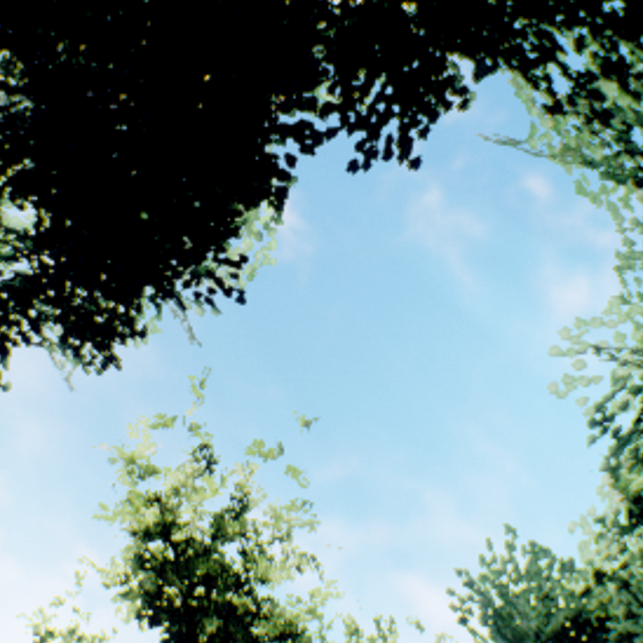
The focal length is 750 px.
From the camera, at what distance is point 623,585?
19060 mm

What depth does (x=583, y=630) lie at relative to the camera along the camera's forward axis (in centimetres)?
1967

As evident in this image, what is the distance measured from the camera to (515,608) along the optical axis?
20.8 m

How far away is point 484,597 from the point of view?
70.5 feet
